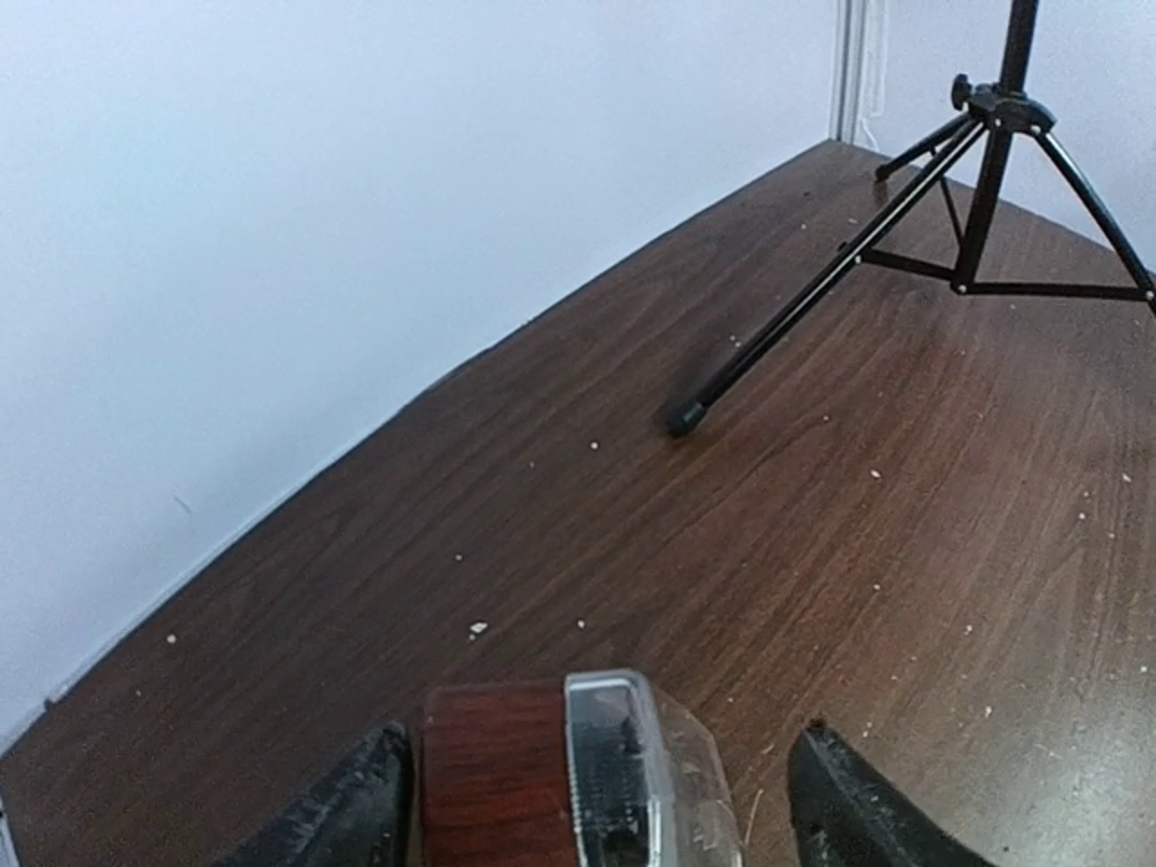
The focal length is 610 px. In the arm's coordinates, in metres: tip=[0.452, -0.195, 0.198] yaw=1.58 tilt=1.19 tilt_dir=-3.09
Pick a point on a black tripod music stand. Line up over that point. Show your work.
Black tripod music stand: pixel (997, 109)
Spot straight below the gripper: (651, 856)
Gap right in the picture ≈ 0.261 m
Gap up in the picture ≈ 0.340 m
Picture right, in the arm's axes = (cos(yaw), sin(yaw)) = (cos(1.58), sin(1.58)) = (-0.009, 1.000)
Picture up, in the arm's axes = (-sin(yaw), cos(yaw)) = (-1.000, -0.009)
Move = gap right * picture right + gap up * picture up = 0.261 * (-0.009, 1.000) + 0.340 * (-1.000, -0.009) = (-0.342, 0.258) m
New position = tip + move = (0.452, -0.195) + (-0.342, 0.258) = (0.110, 0.063) m
Length of the move = sqrt((-0.342)^2 + 0.258^2) = 0.428 m
Lined up already (within 0.02 m)? 0.428 >= 0.02, so no
